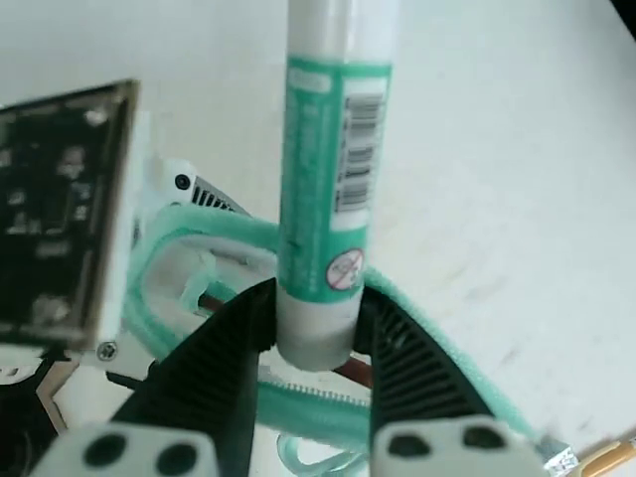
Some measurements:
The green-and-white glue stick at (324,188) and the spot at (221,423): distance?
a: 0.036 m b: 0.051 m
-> b
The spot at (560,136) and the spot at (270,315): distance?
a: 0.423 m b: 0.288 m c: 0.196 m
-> b
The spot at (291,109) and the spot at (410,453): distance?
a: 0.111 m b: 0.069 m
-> b
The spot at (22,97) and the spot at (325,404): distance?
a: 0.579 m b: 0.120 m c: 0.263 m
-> c
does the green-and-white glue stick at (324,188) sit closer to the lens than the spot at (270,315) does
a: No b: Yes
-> b
